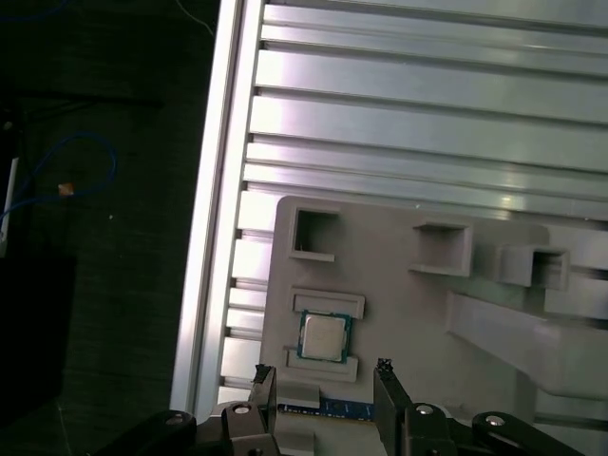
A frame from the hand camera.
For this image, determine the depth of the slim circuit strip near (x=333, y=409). Approx. 27.5 cm.
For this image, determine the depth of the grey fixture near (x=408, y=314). Approx. 29.4 cm.
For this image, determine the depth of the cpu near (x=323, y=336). Approx. 28.1 cm.
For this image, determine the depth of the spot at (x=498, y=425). Approx. 10.2 cm.
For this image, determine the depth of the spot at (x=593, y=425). Approx. 29.7 cm.
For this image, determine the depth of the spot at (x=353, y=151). Approx. 30.9 cm.
